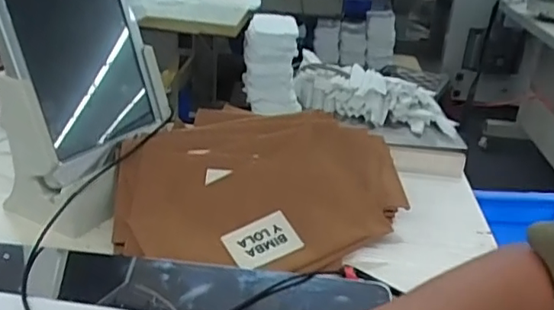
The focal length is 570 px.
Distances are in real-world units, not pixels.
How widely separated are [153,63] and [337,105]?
1.212m

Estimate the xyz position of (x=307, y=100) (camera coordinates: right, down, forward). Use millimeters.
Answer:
(95, -169, 1761)

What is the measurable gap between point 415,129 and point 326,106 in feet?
0.910

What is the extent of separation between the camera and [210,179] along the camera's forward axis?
518 mm

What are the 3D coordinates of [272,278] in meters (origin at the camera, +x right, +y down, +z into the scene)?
(-0.003, 0.093, 0.430)

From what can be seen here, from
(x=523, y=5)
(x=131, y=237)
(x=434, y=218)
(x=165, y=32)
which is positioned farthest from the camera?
(x=523, y=5)

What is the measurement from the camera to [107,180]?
521mm

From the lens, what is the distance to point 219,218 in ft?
1.637

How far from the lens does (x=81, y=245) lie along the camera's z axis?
49.1 centimetres

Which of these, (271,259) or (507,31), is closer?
(271,259)

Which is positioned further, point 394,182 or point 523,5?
point 523,5

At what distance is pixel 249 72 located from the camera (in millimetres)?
1722

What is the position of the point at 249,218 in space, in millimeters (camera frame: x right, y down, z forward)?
(-24, 56, 499)

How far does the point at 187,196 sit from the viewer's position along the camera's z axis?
0.510m

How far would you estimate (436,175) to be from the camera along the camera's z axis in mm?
652

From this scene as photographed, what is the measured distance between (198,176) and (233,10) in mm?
1502

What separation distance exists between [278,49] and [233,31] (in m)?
0.212

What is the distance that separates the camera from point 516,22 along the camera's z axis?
2.481 metres

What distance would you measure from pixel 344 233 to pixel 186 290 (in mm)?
151

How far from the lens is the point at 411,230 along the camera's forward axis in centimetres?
54.7

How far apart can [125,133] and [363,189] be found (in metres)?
0.238

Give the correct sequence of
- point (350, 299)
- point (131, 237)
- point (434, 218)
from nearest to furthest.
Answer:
point (350, 299) → point (131, 237) → point (434, 218)
